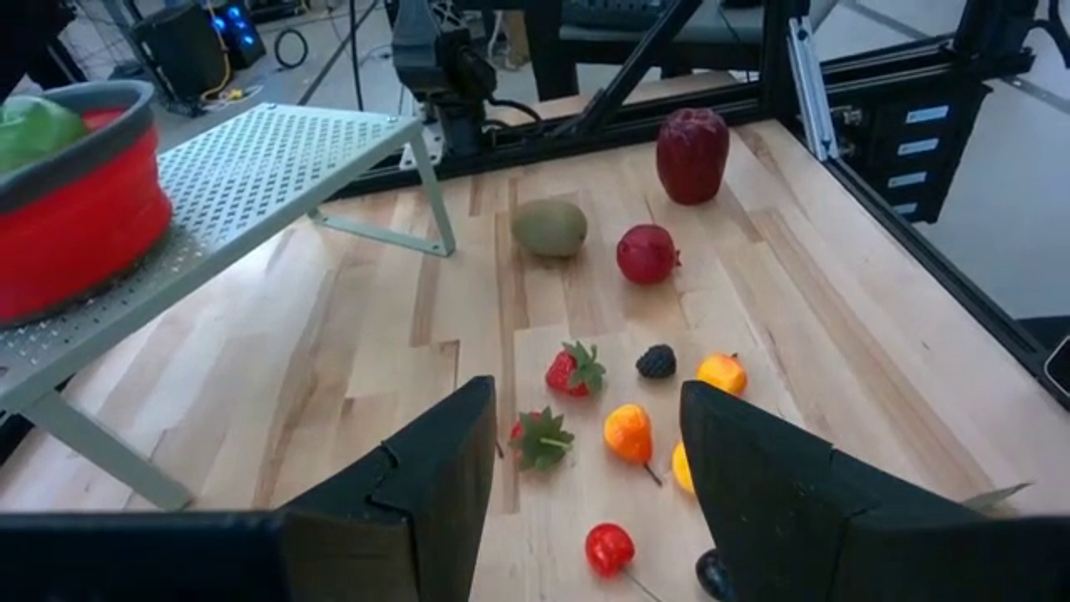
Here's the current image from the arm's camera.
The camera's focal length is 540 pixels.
which is nearer, the dark berry seen at (656, 365) or the red apple seen at (692, 136)
[1] the red apple
[2] the dark berry
2
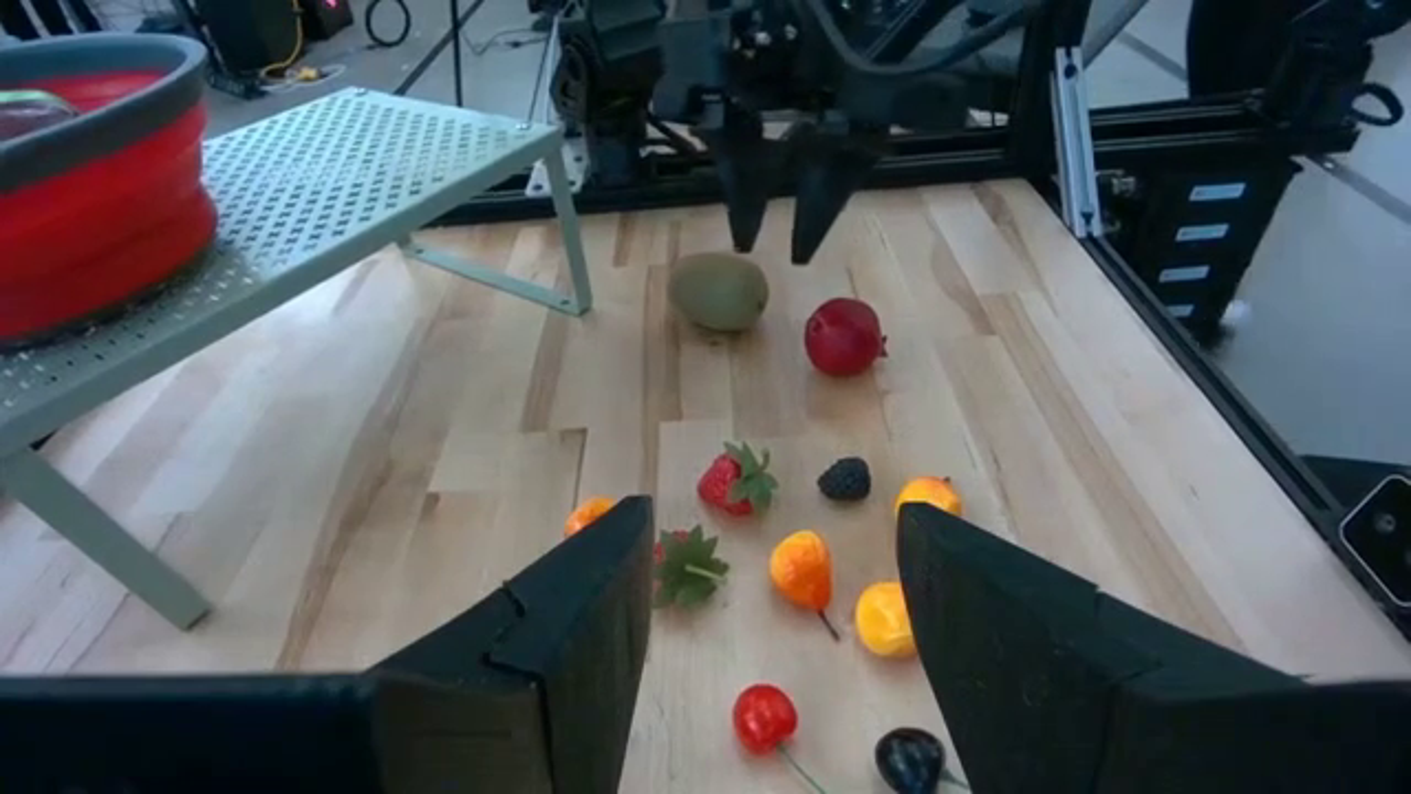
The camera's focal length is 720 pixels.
which is nearer, the kiwi or the dark berry seen at (845, 484)
[1] the dark berry
[2] the kiwi
1
